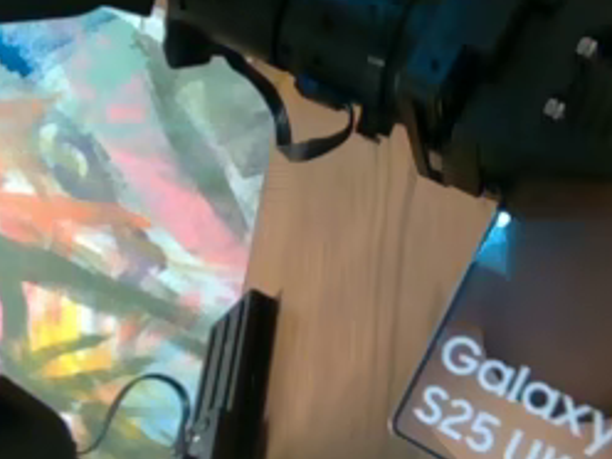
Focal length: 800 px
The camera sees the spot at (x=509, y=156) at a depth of 23.5 cm.
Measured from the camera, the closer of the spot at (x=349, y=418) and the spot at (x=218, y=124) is the spot at (x=349, y=418).
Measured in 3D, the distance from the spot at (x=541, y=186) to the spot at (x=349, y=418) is 19.7 cm.
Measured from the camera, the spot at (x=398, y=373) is 39.5 cm away.
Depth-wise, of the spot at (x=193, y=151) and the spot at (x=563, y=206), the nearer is the spot at (x=563, y=206).
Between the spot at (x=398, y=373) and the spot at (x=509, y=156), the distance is 18.5 cm.
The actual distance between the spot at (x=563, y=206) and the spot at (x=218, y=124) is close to 70.8 cm.
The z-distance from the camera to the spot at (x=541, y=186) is 25.9 cm.
